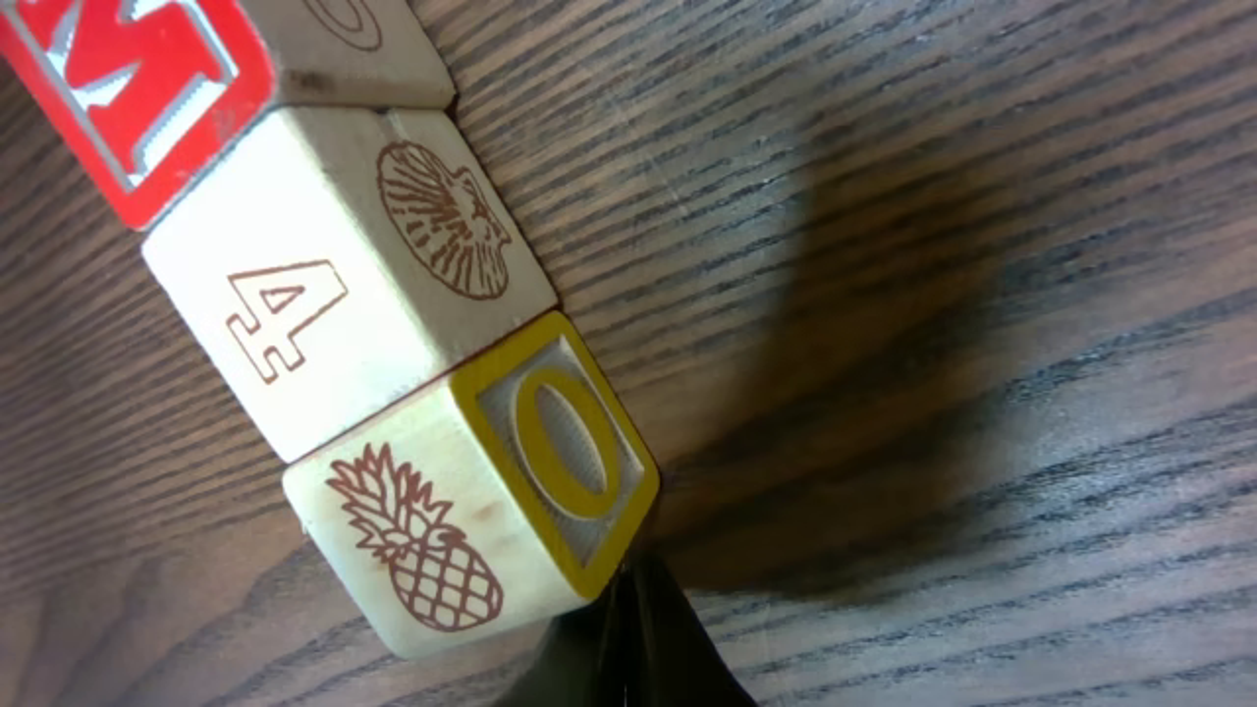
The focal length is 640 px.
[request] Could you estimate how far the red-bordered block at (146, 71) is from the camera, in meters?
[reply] approx. 0.06 meters
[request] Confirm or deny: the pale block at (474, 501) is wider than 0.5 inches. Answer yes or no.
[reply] yes
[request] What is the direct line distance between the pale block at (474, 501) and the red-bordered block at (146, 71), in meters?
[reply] approx. 0.06 meters
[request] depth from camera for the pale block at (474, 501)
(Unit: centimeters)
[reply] approx. 7 centimeters
